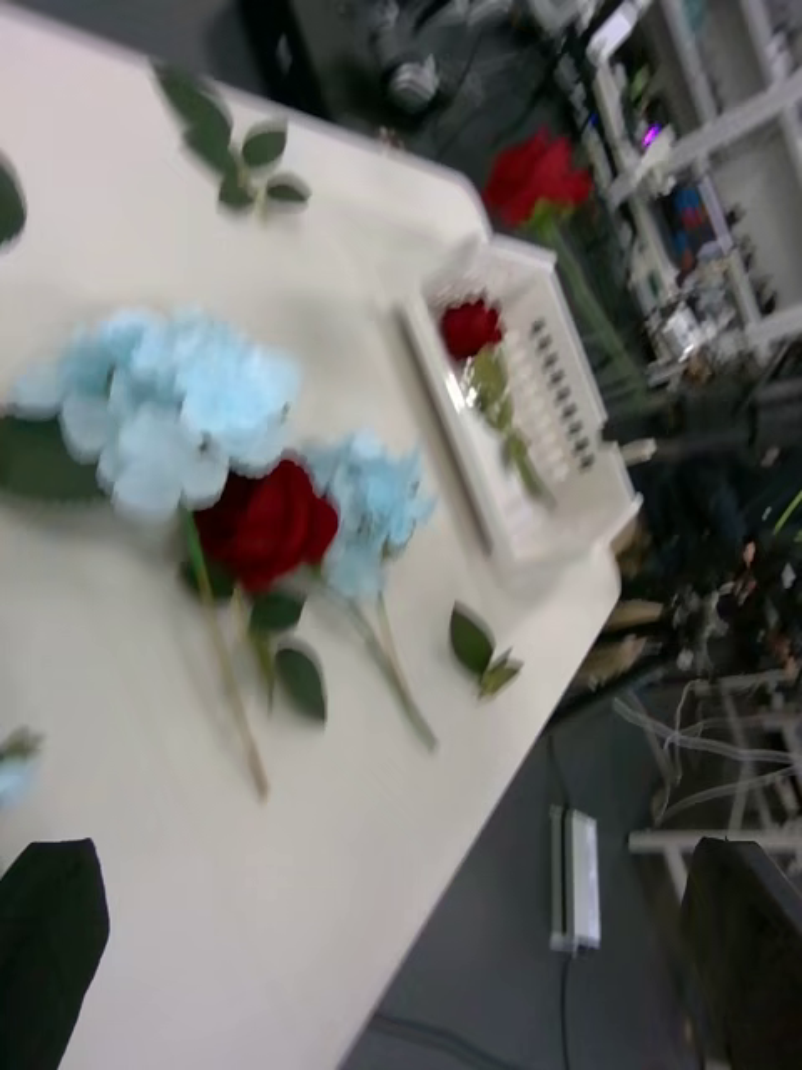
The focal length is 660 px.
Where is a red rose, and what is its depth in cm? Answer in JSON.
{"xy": [279, 522], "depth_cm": 43.3}
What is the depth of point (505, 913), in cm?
188.2
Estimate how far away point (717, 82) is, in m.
4.54
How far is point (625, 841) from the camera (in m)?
2.63
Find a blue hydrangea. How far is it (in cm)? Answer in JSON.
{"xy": [376, 504], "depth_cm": 48.3}
